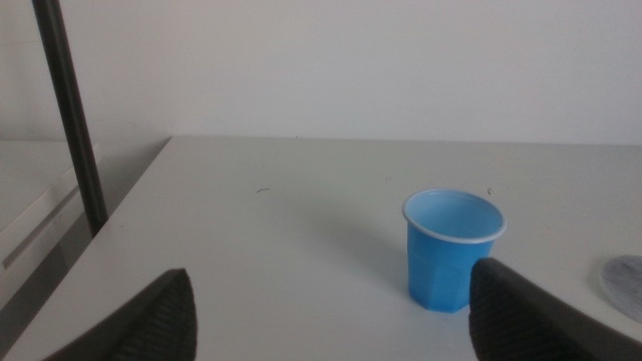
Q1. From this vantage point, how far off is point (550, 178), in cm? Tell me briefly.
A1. The photo places point (550, 178) at a depth of 56.6 centimeters.

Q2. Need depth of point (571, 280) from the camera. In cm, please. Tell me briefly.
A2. The depth at point (571, 280) is 38.7 centimeters.

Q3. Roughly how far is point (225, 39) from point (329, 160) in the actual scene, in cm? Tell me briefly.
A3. Point (225, 39) and point (329, 160) are 20.8 centimeters apart.

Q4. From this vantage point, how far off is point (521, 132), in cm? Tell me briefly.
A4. Judging by eye, point (521, 132) is 64.4 centimeters from the camera.

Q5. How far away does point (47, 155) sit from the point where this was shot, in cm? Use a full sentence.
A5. From the viewpoint of this photo, point (47, 155) is 58.9 centimeters away.

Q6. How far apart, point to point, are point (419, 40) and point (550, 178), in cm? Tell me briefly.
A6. Point (419, 40) and point (550, 178) sit about 23.8 centimeters from each other.

